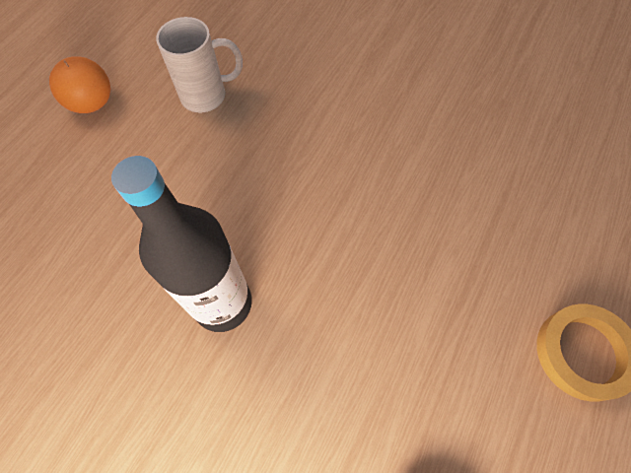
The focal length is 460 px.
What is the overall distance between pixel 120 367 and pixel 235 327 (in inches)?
5.58

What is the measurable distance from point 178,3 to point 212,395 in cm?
66.6

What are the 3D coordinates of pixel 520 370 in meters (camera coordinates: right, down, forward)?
(0.242, 0.158, 0.542)

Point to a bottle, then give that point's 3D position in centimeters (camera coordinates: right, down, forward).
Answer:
[184, 248], at (-10.6, 1.0, 37.2)

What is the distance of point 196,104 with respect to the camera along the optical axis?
689mm

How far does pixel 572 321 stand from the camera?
0.559 meters

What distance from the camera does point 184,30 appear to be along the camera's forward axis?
64.7 cm

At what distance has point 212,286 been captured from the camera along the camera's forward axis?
42.7cm

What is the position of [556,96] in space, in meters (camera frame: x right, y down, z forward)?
(0.375, -0.219, 0.712)

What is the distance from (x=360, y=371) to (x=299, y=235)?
0.634 feet

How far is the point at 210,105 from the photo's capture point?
69.8 centimetres

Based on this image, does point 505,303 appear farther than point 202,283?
Yes

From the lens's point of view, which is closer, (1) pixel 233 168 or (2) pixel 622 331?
(2) pixel 622 331

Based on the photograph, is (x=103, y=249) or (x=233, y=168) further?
(x=233, y=168)

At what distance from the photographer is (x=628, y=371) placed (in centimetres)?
51.7

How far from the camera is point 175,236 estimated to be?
36.2 centimetres

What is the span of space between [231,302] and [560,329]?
38.3 centimetres

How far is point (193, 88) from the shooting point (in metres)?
0.657

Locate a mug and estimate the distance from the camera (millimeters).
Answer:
(196, 65), 623 millimeters
